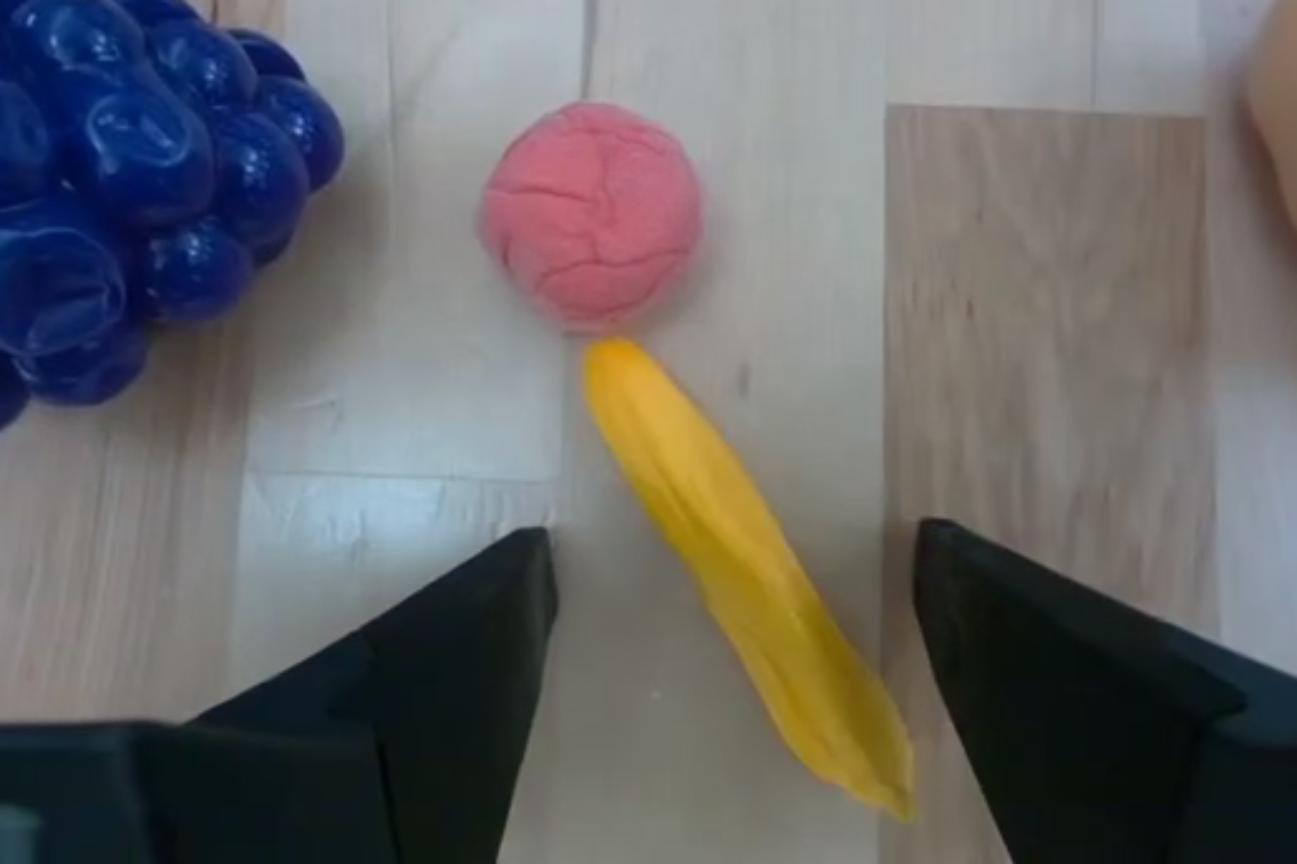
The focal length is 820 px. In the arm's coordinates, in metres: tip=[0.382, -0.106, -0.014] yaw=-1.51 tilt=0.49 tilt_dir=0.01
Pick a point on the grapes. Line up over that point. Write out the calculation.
Grapes: at (39, 185)
Where the gripper would land: (725, 561)
Gap right in the picture: about -0.063 m
Gap up in the picture: about 0.033 m
Picture right, in the arm's axes = (cos(yaw), sin(yaw)) = (cos(-1.51), sin(-1.51)) = (0.061, -0.998)
Picture up, in the arm's axes = (-sin(yaw), cos(yaw)) = (0.998, 0.061)
Move = gap right * picture right + gap up * picture up = -0.063 * (0.061, -0.998) + 0.033 * (0.998, 0.061) = (0.029, 0.065) m
New position = tip + move = (0.382, -0.106) + (0.029, 0.065) = (0.411, -0.041) m
Length of the move = sqrt(0.029^2 + 0.065^2) = 0.071 m
Lined up before moving (within 0.02 m)? 0.071 >= 0.02, so no
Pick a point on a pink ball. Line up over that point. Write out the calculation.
Pink ball: at (595, 215)
Where the gripper would land: (725, 561)
Gap right in the picture: about -0.017 m
Gap up in the picture: about 0.038 m
Picture right, in the arm's axes = (cos(yaw), sin(yaw)) = (cos(-1.51), sin(-1.51)) = (0.061, -0.998)
Picture up, in the arm's axes = (-sin(yaw), cos(yaw)) = (0.998, 0.061)
Move = gap right * picture right + gap up * picture up = -0.017 * (0.061, -0.998) + 0.038 * (0.998, 0.061) = (0.037, 0.019) m
New position = tip + move = (0.382, -0.106) + (0.037, 0.019) = (0.419, -0.087) m
Length of the move = sqrt(0.037^2 + 0.019^2) = 0.042 m
Lined up before moving (within 0.02 m)? 0.042 >= 0.02, so no
